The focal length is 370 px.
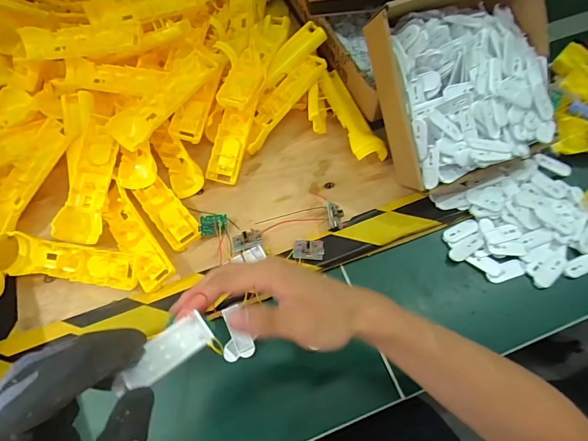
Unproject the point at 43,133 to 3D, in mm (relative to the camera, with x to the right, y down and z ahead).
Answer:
(-319, -110, 465)

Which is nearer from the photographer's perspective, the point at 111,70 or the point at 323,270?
the point at 323,270

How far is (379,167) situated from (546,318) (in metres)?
0.271

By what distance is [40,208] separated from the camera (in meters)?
0.484

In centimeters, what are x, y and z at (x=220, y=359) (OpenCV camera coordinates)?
(-8.2, 15.5, 40.6)

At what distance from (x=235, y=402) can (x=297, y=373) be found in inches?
2.94

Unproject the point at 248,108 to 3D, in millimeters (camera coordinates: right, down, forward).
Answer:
(-60, -150, 489)

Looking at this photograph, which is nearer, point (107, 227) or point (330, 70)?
point (107, 227)

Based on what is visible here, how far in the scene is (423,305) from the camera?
0.431 metres

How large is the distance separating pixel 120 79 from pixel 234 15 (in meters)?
0.215

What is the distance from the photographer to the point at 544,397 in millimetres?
323

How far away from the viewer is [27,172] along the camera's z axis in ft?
1.534

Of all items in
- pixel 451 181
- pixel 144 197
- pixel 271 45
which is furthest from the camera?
pixel 271 45

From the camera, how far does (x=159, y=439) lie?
0.380 metres

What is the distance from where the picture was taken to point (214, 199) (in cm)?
48.7

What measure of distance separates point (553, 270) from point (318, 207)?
291mm

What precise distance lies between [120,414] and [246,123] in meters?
0.386

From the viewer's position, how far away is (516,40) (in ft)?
1.414

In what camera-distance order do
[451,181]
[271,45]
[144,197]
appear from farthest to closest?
[271,45] > [144,197] > [451,181]

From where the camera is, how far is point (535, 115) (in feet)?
1.412

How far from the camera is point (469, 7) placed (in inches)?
18.08

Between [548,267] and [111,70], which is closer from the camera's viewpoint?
[548,267]

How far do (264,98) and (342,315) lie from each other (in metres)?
0.352
